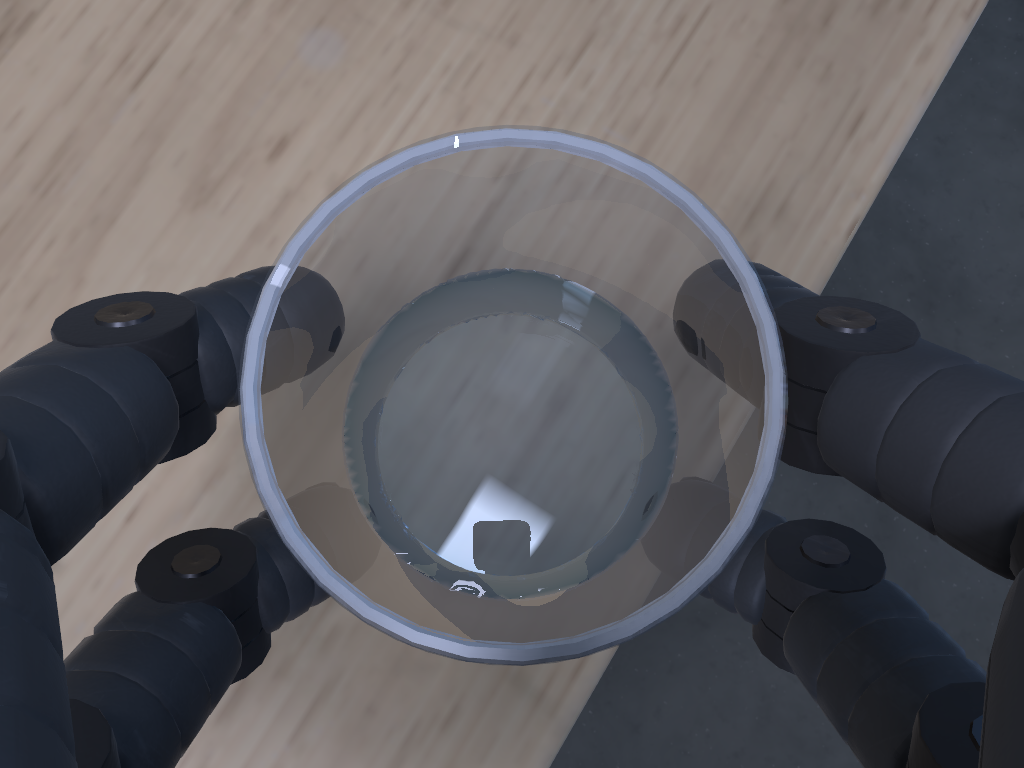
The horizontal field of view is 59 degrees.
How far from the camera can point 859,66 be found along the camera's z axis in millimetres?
192

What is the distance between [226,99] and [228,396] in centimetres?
10.2

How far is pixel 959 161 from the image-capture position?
114.3cm

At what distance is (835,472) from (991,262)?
45.95 inches

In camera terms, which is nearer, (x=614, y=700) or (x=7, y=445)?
(x=7, y=445)

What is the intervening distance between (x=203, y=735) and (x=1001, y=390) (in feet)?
0.468

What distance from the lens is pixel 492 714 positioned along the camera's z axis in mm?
164

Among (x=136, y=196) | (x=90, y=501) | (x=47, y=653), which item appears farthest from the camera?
(x=136, y=196)

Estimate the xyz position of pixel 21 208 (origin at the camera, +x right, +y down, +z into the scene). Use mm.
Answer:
(-100, -36, 183)

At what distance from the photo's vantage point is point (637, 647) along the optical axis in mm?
1015

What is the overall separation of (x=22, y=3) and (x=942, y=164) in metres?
1.169

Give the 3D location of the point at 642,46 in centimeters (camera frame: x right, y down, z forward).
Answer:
(2.8, -7.2, 19.2)

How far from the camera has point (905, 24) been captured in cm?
19.4

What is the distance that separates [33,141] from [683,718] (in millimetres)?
962

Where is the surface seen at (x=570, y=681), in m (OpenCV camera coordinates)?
(0.011, 0.055, 0.165)

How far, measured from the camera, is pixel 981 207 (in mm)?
1130

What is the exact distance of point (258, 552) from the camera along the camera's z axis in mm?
126

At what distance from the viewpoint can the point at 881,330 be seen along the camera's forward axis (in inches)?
3.97

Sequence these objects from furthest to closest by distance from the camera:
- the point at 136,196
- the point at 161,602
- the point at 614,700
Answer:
the point at 614,700 > the point at 136,196 > the point at 161,602

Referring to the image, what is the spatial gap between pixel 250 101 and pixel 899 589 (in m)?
0.154

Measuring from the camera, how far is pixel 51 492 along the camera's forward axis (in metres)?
0.083

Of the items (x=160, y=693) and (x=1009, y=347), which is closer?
(x=160, y=693)

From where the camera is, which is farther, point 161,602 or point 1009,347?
point 1009,347
